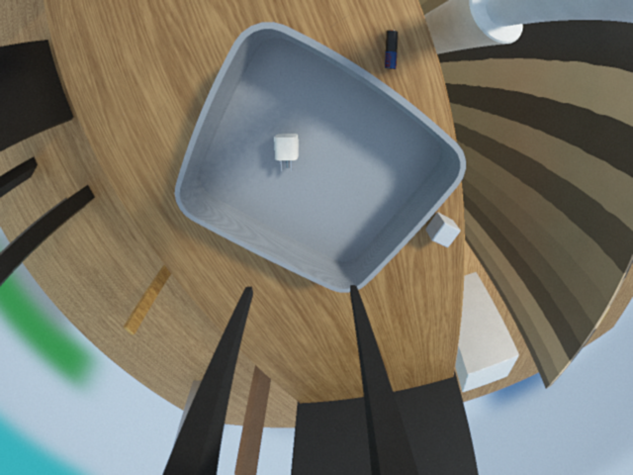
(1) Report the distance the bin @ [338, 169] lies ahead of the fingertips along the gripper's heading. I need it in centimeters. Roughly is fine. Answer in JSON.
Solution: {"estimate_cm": 24}
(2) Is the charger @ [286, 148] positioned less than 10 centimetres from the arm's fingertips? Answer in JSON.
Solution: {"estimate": false}
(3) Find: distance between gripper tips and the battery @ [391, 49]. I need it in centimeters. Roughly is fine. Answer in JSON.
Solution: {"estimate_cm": 28}
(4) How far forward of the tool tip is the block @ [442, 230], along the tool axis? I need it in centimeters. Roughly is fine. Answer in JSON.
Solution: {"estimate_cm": 20}
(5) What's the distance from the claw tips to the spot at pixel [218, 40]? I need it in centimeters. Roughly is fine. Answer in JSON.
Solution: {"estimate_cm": 32}
